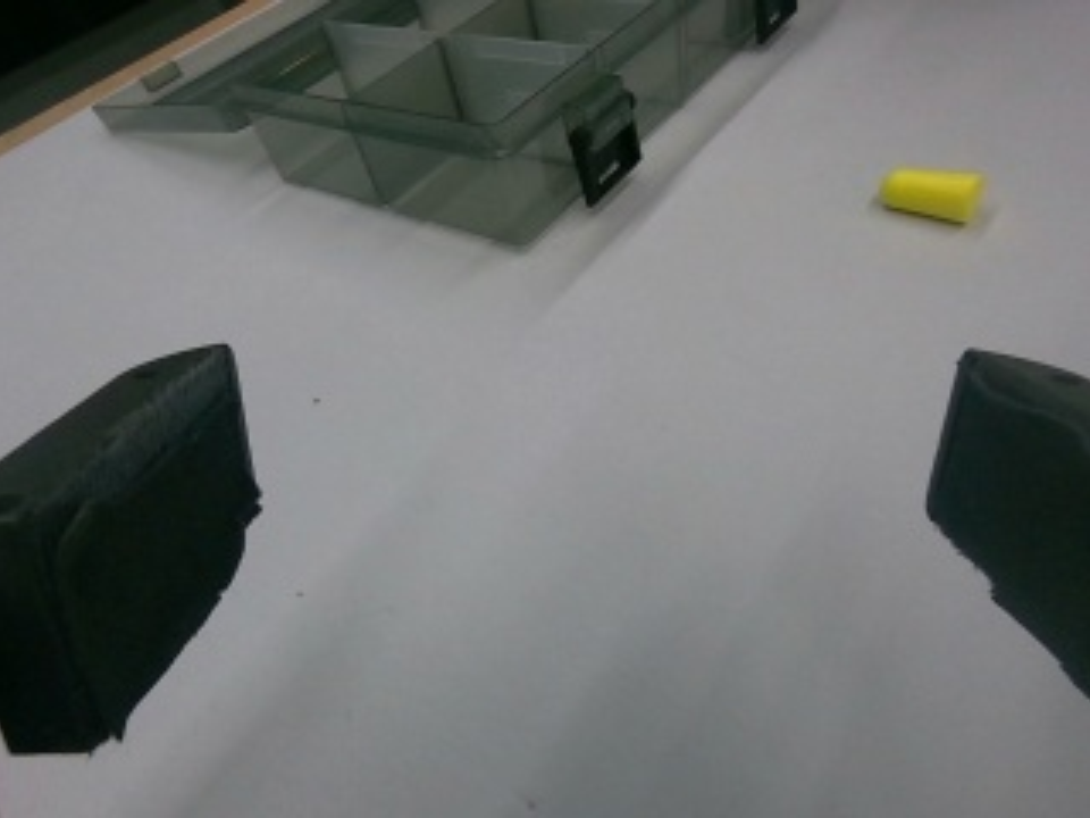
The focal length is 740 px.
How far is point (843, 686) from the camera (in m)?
0.126
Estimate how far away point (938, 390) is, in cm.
16.4
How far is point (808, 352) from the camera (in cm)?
17.8
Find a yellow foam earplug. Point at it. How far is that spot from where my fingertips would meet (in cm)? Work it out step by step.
Where the fingertips would meet: at (603, 422), depth ≈ 11.2 cm
Yellow foam earplug: at (938, 195), depth ≈ 19.6 cm
Ahead = object depth - fingertip depth = 19.6 - 11.2 = 8.4 cm
Right of the fingertips ≈ 9.7 cm
Down from the fingertips ≈ -5.9 cm
Straight-line distance = √(ahead² + right² + down²) = √(8.4² + 9.7² + (-5.9)²) = 14.1 cm
